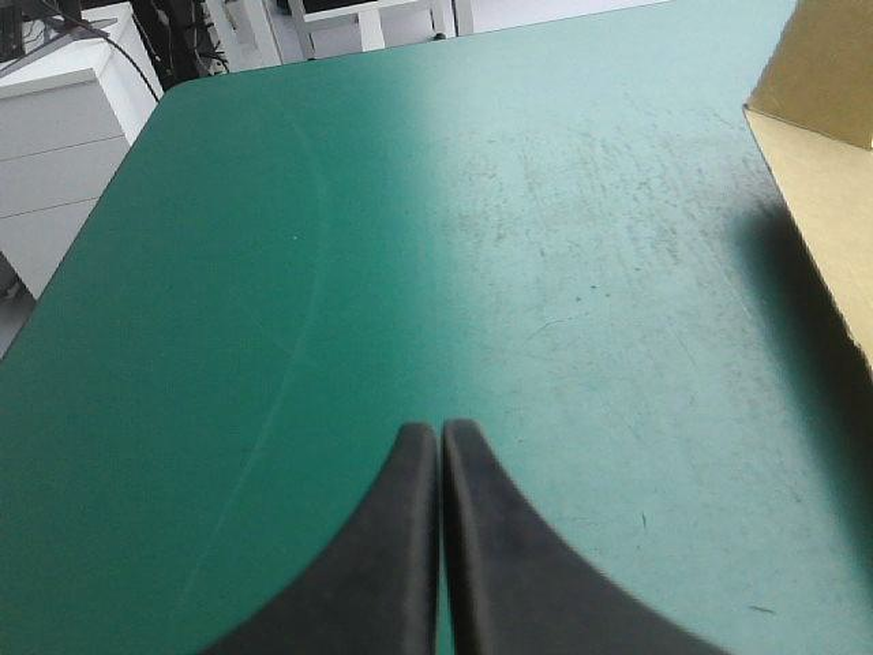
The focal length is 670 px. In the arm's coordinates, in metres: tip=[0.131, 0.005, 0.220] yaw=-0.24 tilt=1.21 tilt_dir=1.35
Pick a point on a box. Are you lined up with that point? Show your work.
Box: pixel (824, 149)
Going straight down, the gripper lands: below the image
Error right in the image ≈ 0.219 m
Error up in the image ≈ 0.270 m
Image right, in the arm's axes = (cos(yaw), sin(yaw)) = (cos(-0.24), sin(-0.24)) = (0.971, -0.238)
Image up, in the arm's axes = (-sin(yaw), cos(yaw)) = (0.238, 0.971)
Move = error right × image right + error up × image up = 0.219 × (0.971, -0.238) + 0.270 × (0.238, 0.971) = (0.277, 0.210) m
Goal = tip + move = (0.131, 0.005) + (0.277, 0.210) = (0.408, 0.215) m
Distance to move = √(0.277² + 0.210²) = 0.348 m
Lined up (within 0.02 m)? 0.348 ≥ 0.02, so no
